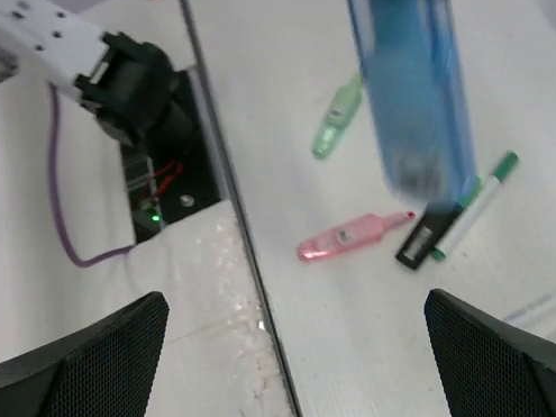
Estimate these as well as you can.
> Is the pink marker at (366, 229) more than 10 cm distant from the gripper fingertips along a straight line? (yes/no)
yes
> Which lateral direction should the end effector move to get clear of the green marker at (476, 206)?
left
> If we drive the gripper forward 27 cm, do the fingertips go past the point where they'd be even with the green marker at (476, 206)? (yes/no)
yes
